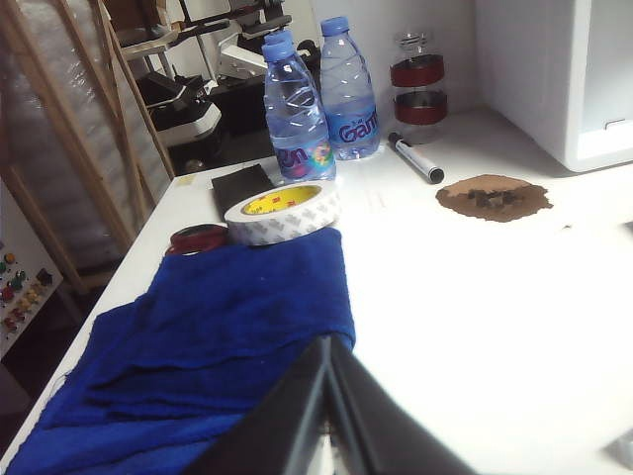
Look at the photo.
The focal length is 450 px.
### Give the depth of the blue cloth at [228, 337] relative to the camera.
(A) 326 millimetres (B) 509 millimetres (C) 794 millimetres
A

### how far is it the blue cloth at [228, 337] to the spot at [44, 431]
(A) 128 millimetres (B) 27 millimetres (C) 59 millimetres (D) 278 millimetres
A

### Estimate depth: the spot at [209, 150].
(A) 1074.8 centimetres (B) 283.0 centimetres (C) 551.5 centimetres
B

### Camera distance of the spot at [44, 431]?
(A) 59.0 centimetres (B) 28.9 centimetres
B

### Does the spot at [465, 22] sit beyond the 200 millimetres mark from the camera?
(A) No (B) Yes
B

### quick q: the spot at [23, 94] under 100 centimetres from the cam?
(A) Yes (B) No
B

